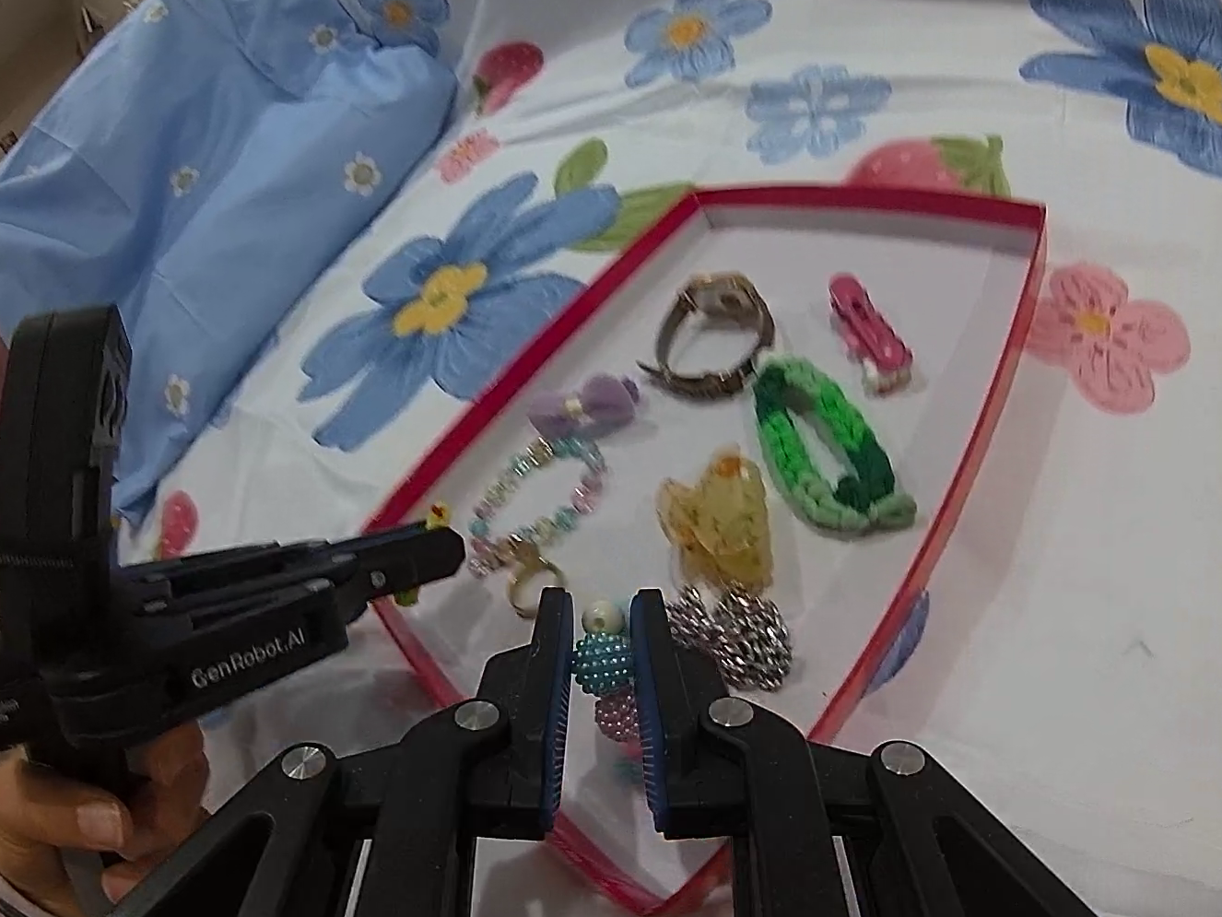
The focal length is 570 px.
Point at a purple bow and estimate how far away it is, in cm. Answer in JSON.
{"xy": [601, 405], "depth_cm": 24.4}
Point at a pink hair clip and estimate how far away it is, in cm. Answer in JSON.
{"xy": [883, 356], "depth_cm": 18.9}
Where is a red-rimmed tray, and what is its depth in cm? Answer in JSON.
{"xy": [954, 268], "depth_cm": 20.6}
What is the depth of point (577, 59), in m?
0.477
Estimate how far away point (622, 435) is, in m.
0.244
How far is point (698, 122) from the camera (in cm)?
37.7
